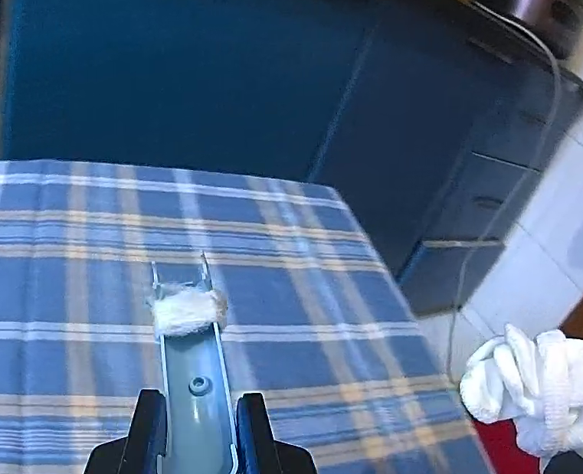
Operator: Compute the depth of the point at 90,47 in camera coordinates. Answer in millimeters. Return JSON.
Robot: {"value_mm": 456}
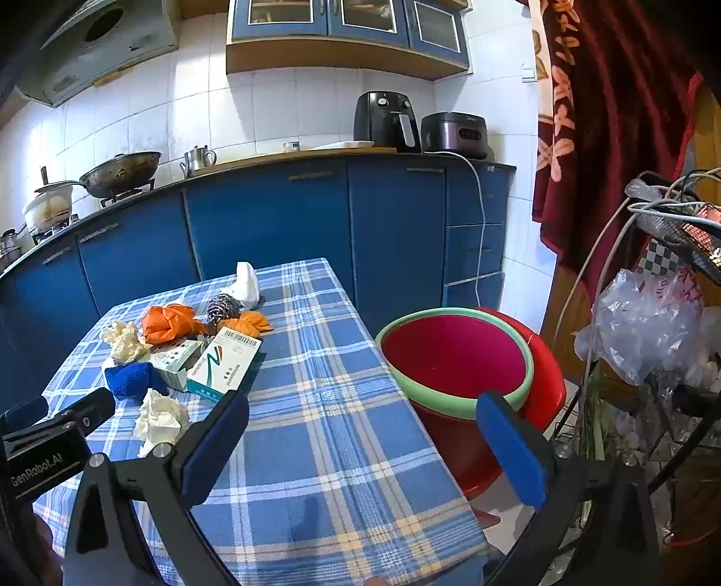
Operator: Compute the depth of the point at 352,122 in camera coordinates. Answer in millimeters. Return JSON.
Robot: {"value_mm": 1094}
